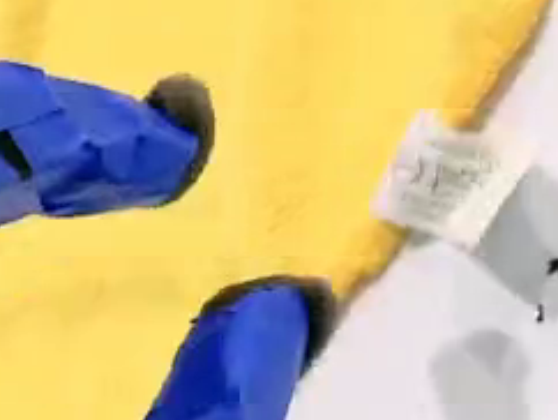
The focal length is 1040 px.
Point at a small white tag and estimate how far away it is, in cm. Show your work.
Pixel: (448, 183)
Edges: (436, 234), (469, 133)
Span in the image = sqrt((469 - 436)^2 + (234 - 133)^2) = 106 px
Physical span ≈ 2.0 cm
Depth = focal length * physical span / span in the image = 1040 * 2.0 / 106 = 19.6 cm
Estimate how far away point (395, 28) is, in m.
0.206
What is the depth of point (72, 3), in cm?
27.7
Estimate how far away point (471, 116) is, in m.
0.193
